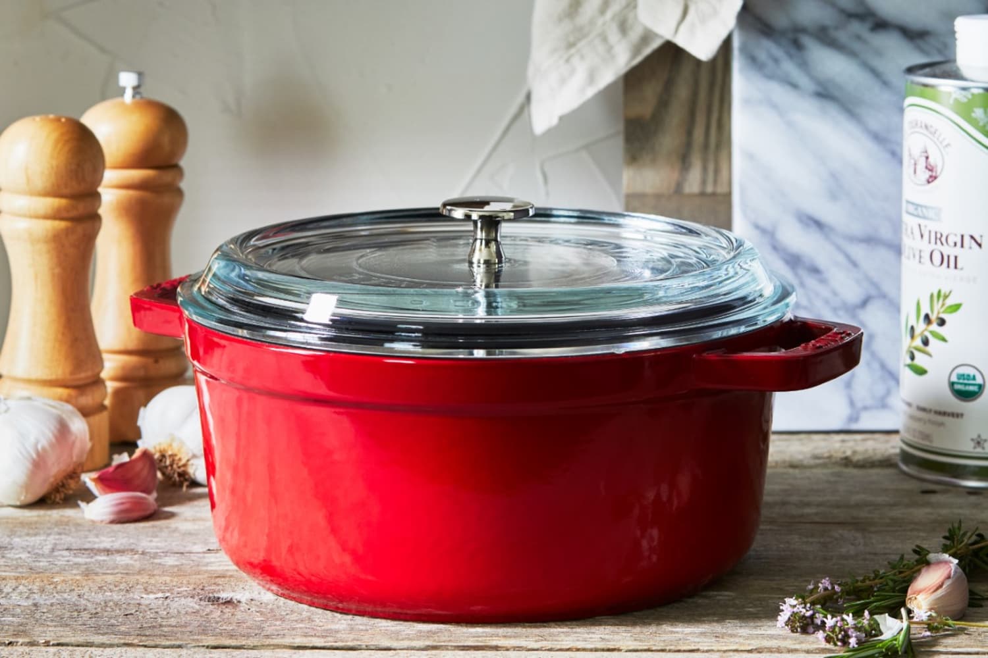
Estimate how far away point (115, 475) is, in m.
1.177
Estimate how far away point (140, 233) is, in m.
1.269
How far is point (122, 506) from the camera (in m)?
1.159
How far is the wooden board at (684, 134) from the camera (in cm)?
133.7
